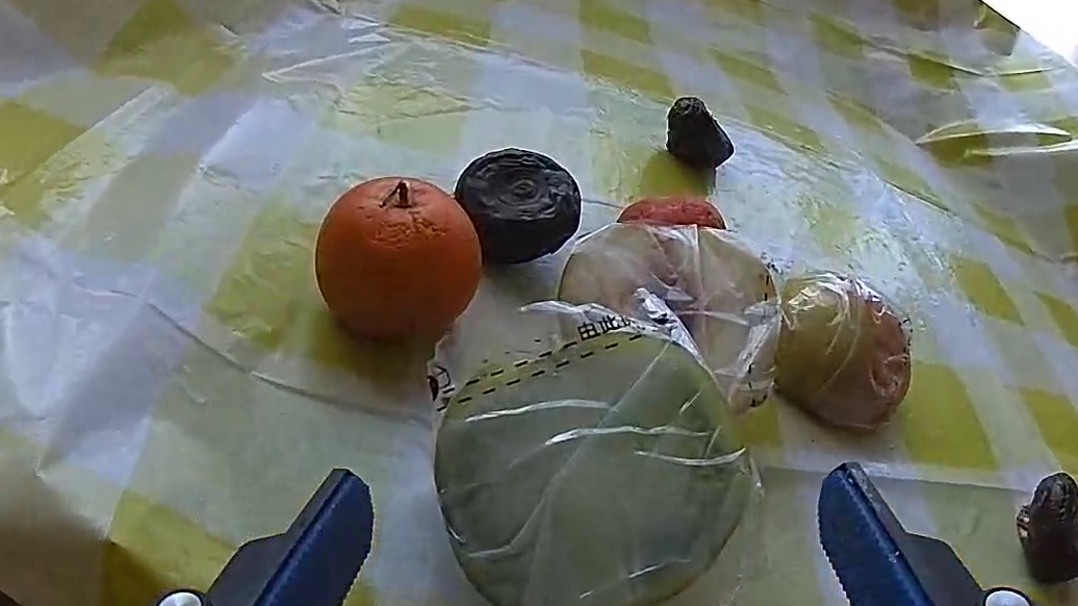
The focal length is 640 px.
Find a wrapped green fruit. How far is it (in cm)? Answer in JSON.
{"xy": [591, 493], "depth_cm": 11.7}
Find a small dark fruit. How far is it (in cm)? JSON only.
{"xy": [697, 130], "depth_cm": 28.8}
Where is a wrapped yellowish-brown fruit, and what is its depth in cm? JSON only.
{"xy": [846, 362], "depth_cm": 19.6}
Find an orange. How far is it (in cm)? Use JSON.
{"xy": [399, 260], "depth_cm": 14.9}
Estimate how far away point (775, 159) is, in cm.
35.5
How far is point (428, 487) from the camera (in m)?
0.141
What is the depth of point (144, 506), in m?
0.095
